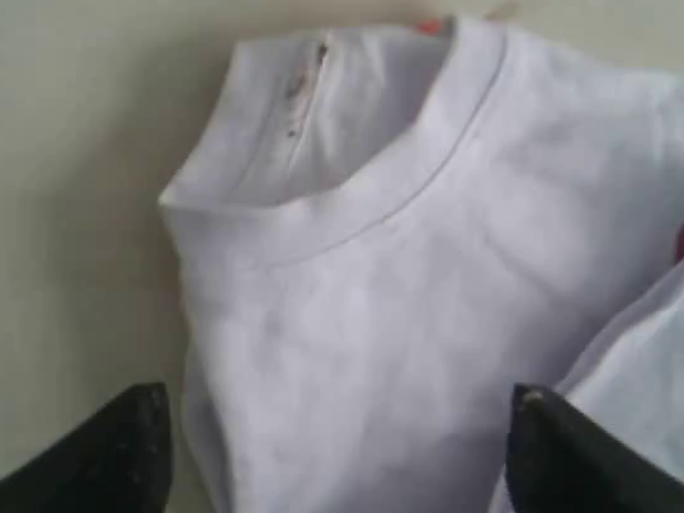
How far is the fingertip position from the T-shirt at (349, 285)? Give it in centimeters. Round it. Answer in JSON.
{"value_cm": 8}
